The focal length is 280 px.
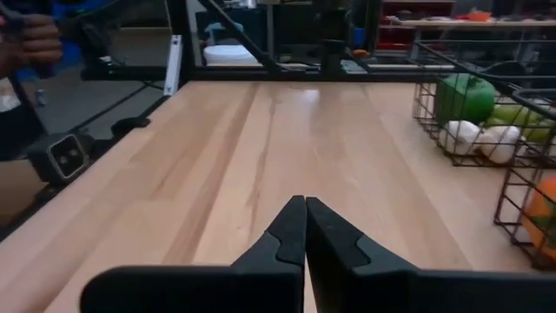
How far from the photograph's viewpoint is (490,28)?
2.63 m

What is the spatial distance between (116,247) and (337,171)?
0.25 m

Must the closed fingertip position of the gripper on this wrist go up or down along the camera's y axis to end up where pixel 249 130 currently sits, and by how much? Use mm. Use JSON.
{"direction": "up", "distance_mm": 64}

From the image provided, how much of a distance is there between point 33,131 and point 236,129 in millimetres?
2142

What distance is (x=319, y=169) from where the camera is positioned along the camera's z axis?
358 mm

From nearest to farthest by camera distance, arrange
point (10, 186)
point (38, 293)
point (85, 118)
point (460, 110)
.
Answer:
1. point (38, 293)
2. point (10, 186)
3. point (460, 110)
4. point (85, 118)

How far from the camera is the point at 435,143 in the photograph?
0.42m

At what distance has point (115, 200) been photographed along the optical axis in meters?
0.31

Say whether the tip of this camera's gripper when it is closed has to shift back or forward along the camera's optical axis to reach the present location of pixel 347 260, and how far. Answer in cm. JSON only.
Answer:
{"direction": "back", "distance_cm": 4.9}

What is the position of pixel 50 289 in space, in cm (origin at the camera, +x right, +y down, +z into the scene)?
(-18.1, 10.4, 22.1)

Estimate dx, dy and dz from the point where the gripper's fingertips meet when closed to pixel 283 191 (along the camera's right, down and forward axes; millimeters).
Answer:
(-6, 19, 213)

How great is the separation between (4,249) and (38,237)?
2.5cm

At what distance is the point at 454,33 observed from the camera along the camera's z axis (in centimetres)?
294.9

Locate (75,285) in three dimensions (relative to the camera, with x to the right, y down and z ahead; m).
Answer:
(-0.164, 0.101, 0.223)

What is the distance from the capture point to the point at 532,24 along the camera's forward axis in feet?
8.60

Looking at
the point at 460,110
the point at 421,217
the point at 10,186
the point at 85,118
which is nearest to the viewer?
the point at 421,217

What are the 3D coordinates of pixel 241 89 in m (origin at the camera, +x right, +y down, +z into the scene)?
(-0.089, -0.160, 0.647)

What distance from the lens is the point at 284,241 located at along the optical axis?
68mm

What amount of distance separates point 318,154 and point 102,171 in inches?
11.24

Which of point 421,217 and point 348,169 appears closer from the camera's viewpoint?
point 421,217

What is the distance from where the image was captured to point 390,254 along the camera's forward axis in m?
0.06

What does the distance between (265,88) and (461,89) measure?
1.278 ft

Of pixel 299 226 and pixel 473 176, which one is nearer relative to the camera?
pixel 299 226

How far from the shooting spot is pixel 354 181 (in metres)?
0.34

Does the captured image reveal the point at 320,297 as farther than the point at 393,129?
No

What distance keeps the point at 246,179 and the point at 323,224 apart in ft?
0.88

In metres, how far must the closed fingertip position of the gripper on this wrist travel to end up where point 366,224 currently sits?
0.19
